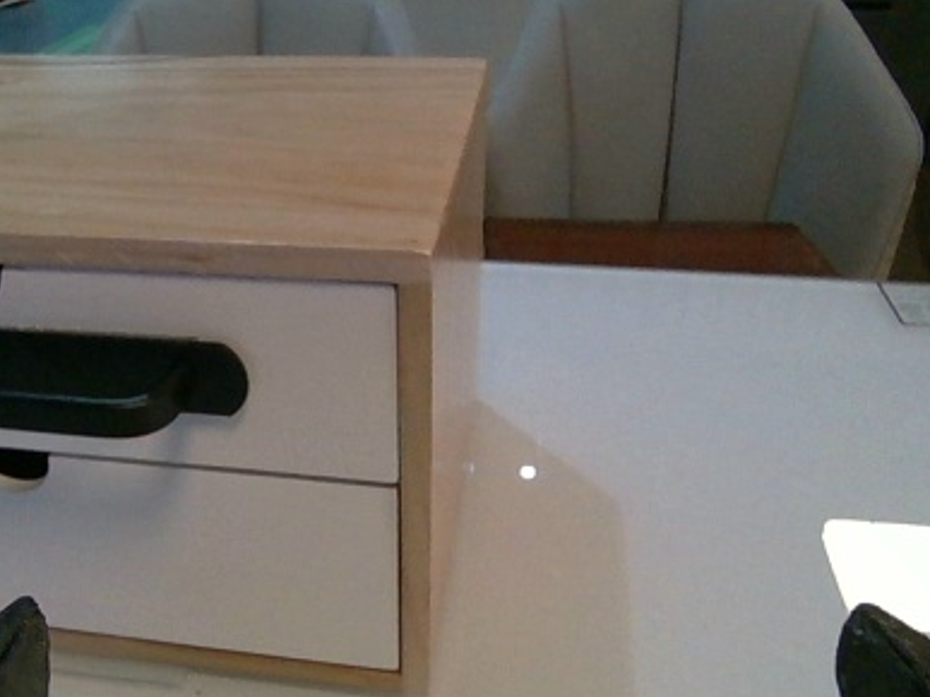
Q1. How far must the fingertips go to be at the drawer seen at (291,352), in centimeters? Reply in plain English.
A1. Around 23.5 centimetres, I'd say.

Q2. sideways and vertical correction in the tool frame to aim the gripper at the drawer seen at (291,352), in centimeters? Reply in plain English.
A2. Shift 3.2 centimetres left and 7.5 centimetres down.

